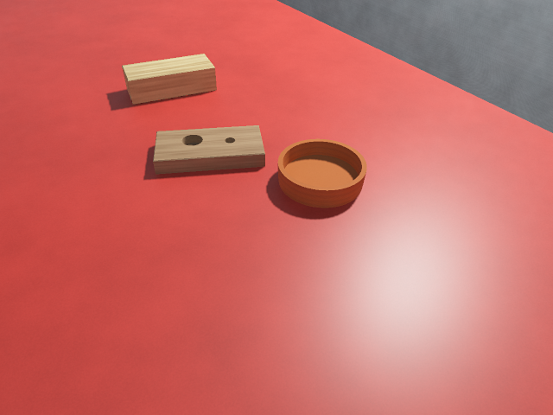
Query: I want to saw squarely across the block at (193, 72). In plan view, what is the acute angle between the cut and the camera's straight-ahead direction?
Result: ~23 degrees
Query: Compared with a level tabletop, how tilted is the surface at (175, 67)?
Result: ~0 degrees
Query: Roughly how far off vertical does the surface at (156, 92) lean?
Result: ~0 degrees
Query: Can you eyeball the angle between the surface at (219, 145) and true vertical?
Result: ~89 degrees
